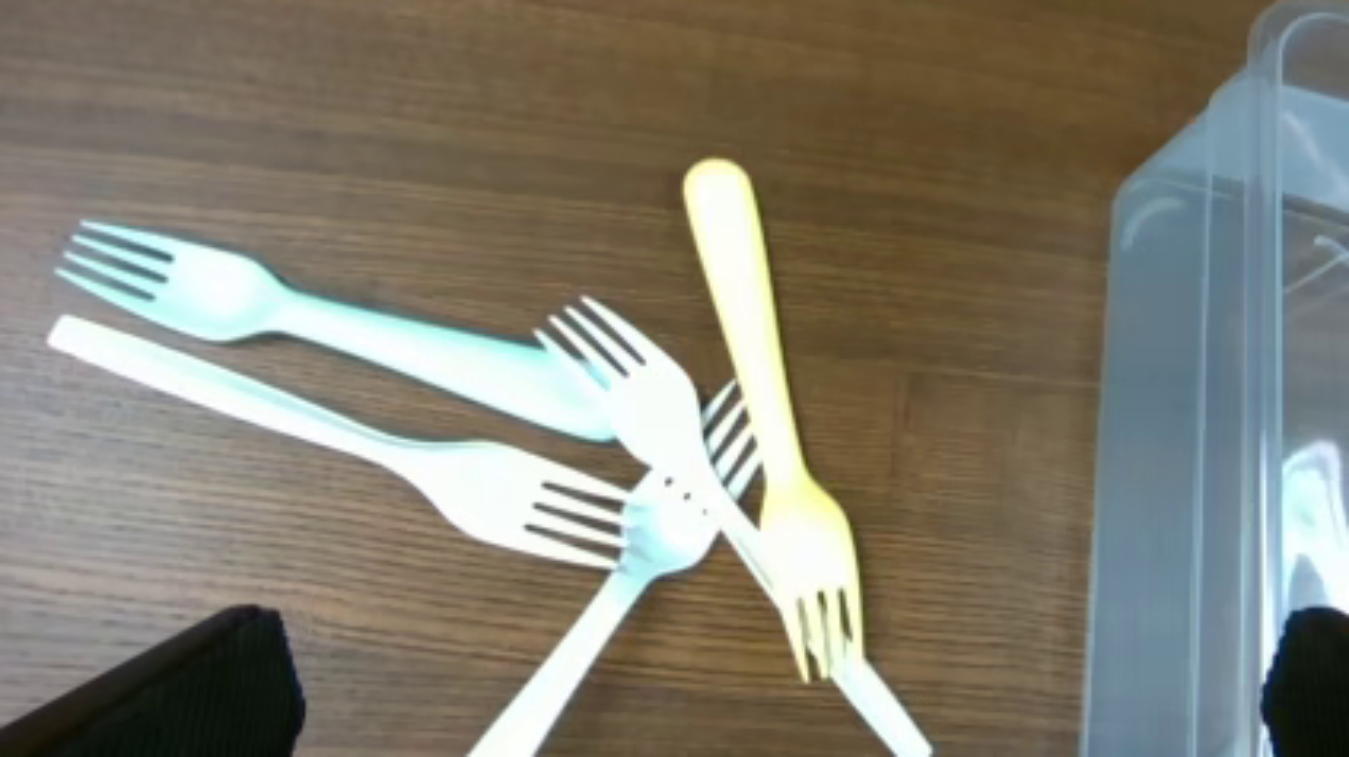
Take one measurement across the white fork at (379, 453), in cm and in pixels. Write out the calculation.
Real size ~ 16.3 cm
Edge pixels: (52, 345), (620, 534)
Apparent size = sqrt((620 - 52)**2 + (534 - 345)**2) = 599 px
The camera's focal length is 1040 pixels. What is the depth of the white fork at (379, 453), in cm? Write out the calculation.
Distance from the camera = focal length * real size / apparent size = 1040 * 16.3 / 599 = 28.3 cm
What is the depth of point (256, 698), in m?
0.089
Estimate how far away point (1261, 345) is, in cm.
25.1
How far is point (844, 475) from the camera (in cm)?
31.5
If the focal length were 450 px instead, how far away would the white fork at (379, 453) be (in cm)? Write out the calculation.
Distance from the camera = focal length * real size / apparent size = 450 * 16.3 / 599 = 12.2 cm
